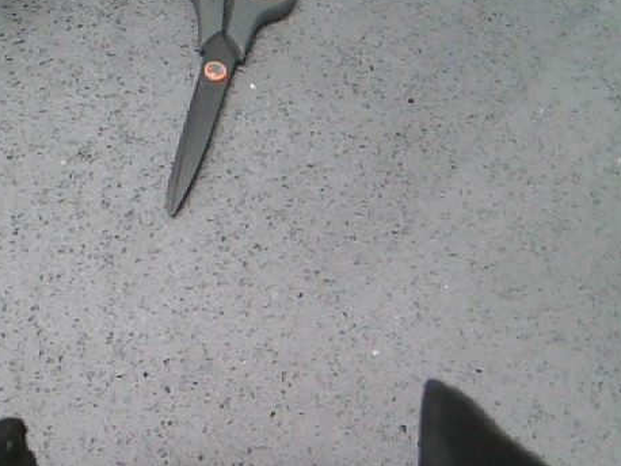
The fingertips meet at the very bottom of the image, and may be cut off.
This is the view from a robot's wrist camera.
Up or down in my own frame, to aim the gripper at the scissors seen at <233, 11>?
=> Up.
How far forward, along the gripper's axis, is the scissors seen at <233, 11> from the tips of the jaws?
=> Roughly 26.8 cm.
